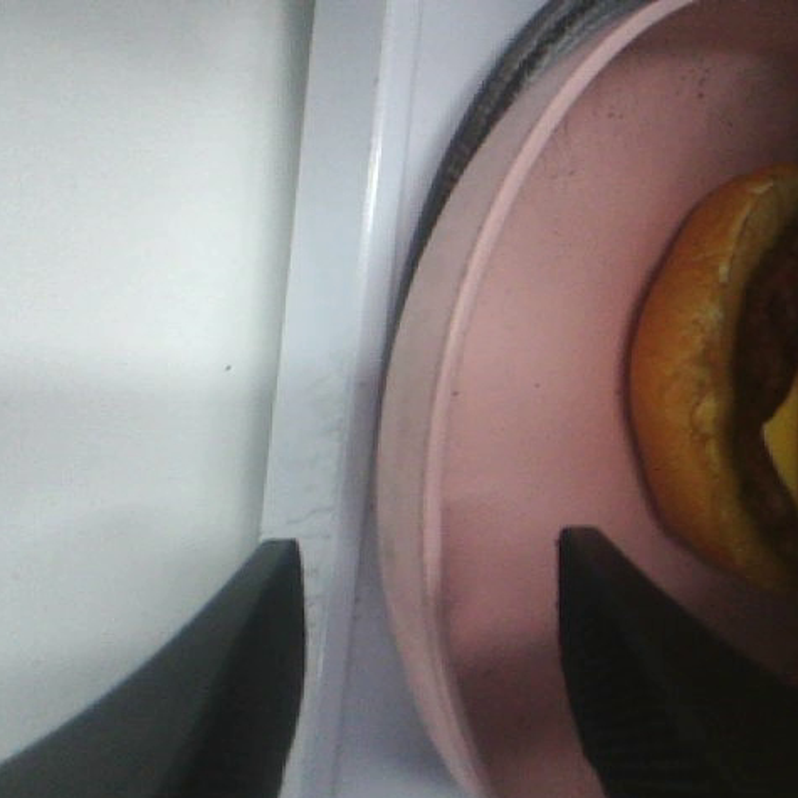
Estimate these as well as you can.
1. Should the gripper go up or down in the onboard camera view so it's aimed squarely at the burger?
Pointing the TCP at the burger means moving it in the image up.
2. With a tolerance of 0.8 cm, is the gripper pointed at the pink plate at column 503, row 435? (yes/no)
No.
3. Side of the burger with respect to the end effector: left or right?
To reach the burger, the hand has to go right.
